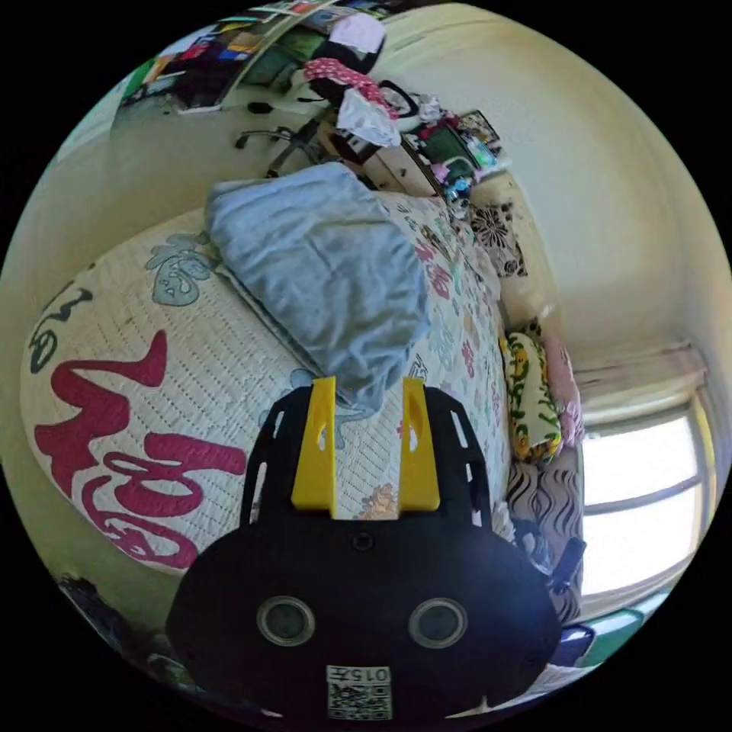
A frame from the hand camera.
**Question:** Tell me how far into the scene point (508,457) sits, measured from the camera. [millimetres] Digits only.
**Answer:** 1193

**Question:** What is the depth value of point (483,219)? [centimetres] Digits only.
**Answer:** 126.6

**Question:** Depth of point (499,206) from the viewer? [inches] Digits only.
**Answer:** 48.1

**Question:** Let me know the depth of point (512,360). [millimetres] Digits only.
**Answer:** 1360

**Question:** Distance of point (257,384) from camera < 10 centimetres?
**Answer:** No

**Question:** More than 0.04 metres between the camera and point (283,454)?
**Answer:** Yes

